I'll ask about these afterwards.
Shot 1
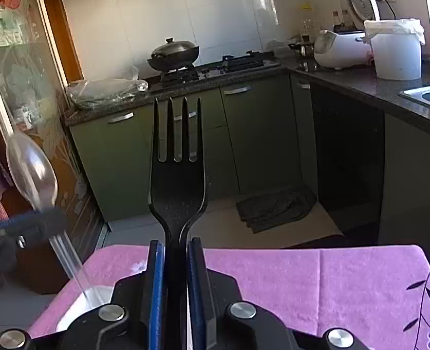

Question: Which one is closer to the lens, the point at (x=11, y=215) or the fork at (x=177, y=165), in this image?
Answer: fork at (x=177, y=165)

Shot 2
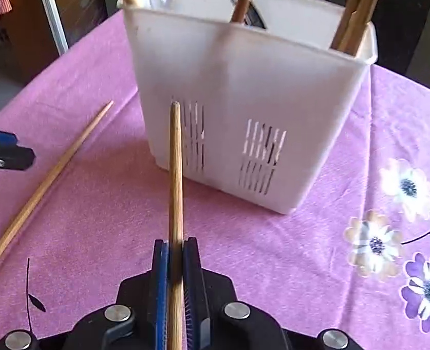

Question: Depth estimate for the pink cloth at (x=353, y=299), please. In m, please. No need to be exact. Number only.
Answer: 0.2

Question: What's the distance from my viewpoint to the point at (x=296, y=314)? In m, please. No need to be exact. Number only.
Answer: 0.2

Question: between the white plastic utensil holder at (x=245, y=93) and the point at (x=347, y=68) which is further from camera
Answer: white plastic utensil holder at (x=245, y=93)

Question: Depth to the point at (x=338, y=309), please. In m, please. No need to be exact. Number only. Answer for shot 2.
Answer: 0.2

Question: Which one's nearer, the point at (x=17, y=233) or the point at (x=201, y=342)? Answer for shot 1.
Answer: point at (x=201, y=342)

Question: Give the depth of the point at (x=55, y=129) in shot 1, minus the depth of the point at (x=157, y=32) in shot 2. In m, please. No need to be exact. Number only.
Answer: 1.4

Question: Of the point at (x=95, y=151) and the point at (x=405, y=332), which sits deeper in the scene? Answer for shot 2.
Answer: point at (x=95, y=151)

